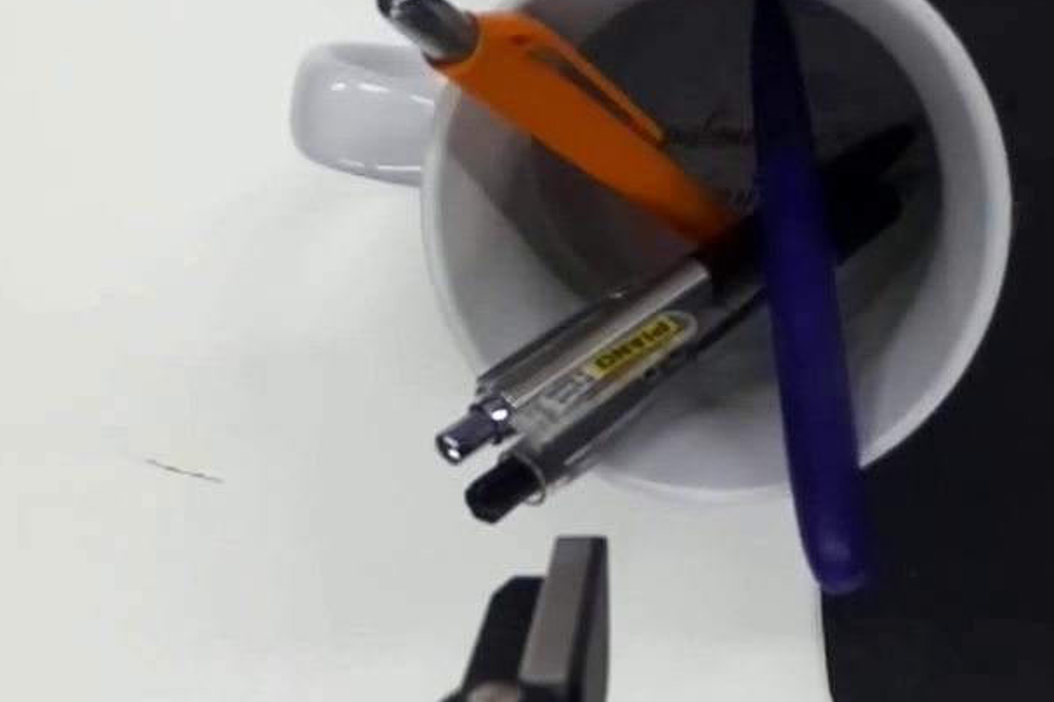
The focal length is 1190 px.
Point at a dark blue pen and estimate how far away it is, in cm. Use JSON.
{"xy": [811, 353], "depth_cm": 18.4}
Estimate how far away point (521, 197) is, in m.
0.210
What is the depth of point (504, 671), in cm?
12.5
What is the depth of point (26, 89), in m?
0.281
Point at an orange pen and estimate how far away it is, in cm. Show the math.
Position in the image: (582, 117)
Edges: (534, 140), (590, 61)
Apparent span = √((590 - 534)² + (140 - 61)²) = 97 px
Real span ≈ 1.4 cm
Distance from the camera = focal length · real span / apparent span = 1190 · 1.4 / 97 = 17.2 cm
